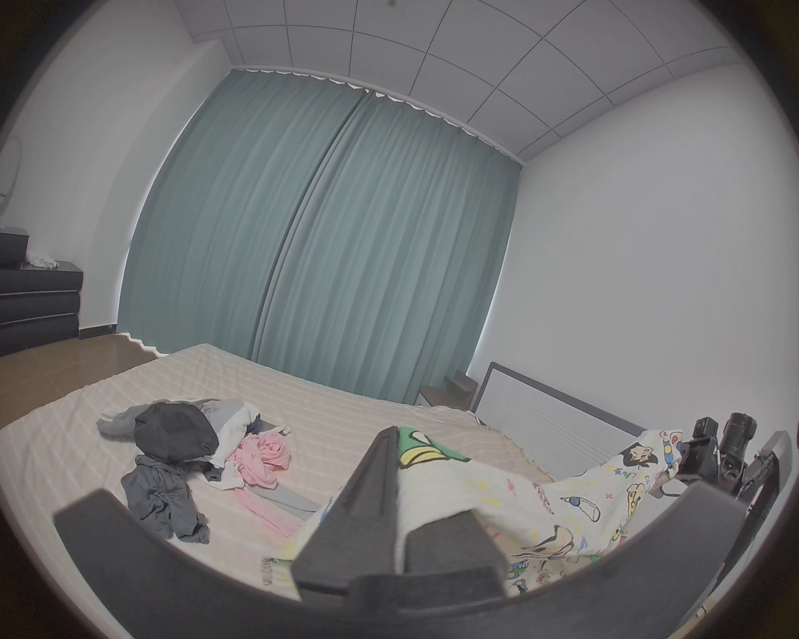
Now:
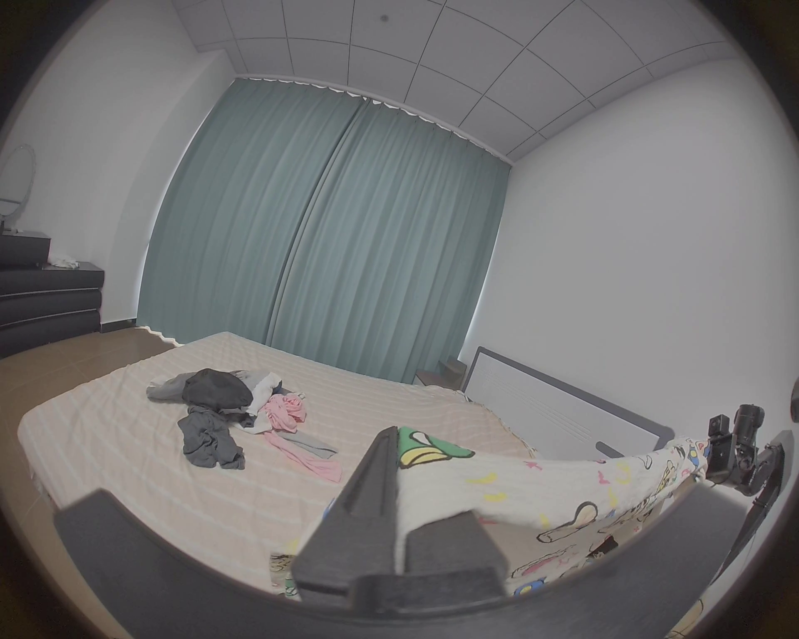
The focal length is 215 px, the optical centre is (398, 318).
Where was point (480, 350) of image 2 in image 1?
[492, 366]
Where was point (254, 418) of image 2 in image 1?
[220, 471]
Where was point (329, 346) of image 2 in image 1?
[322, 362]
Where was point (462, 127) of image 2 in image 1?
[471, 123]
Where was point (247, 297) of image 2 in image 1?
[232, 304]
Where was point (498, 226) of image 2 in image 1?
[509, 229]
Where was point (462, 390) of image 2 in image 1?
[472, 409]
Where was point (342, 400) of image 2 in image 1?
[337, 434]
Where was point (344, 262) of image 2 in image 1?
[341, 267]
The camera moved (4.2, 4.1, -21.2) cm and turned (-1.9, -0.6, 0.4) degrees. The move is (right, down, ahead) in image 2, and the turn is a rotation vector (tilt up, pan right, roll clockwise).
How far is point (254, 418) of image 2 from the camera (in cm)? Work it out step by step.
In image 1: (220, 471)
Lens distortion: too large to triangulate
Depth ≈ 61.4 cm
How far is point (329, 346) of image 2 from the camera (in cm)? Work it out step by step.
In image 1: (322, 362)
Lens distortion: small
Without the rotation = (322, 362) rotated by (1.9, 0.6, -0.4) degrees = (325, 355)
Parallax in y = 355 - 346 = 9 px, too small to triangulate
Depth ≈ 176.4 cm
